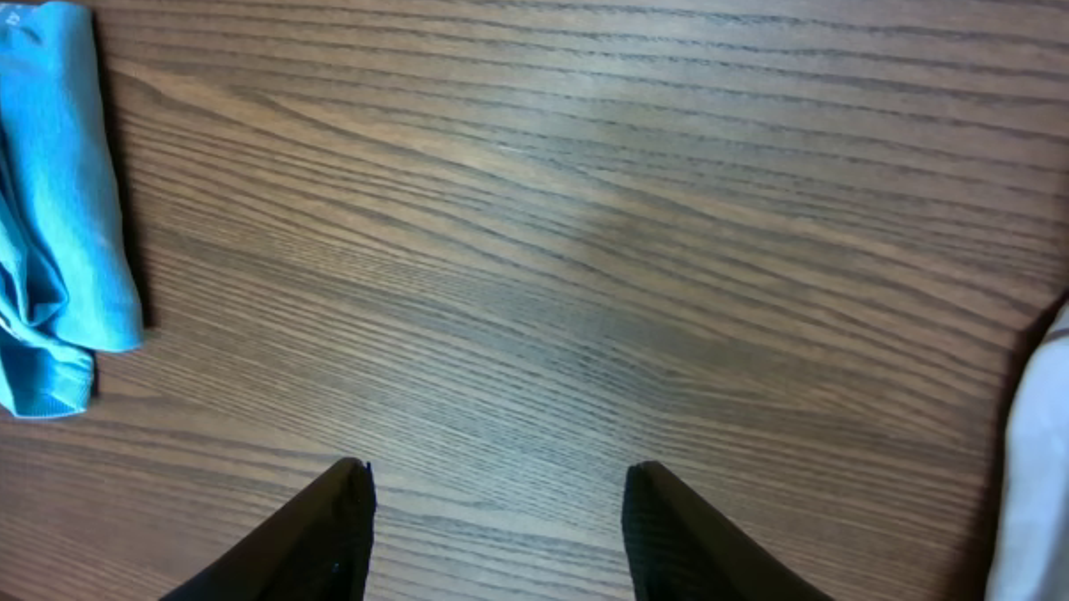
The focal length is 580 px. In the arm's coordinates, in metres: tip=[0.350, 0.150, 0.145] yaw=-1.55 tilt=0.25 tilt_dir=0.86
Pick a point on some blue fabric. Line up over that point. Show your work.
Blue fabric: pixel (34, 289)
Where the gripper would land: (567, 270)
Error right in the image ≈ -0.241 m
Error up in the image ≈ -0.016 m
Image right, in the arm's axes = (cos(yaw), sin(yaw)) = (cos(-1.55), sin(-1.55)) = (0.021, -1.000)
Image up, in the arm's axes = (-sin(yaw), cos(yaw)) = (1.000, 0.021)
Move = error right · image right + error up · image up = -0.241 · (0.021, -1.000) + (-0.016) · (1.000, 0.021) = (-0.021, 0.241) m
Target = tip + move = (0.350, 0.150) + (-0.021, 0.241) = (0.329, 0.391) m
Distance to move = √((-0.021)² + 0.241²) = 0.242 m
Lined up before the move (within 0.02 m)? 0.242 ≥ 0.02, so no
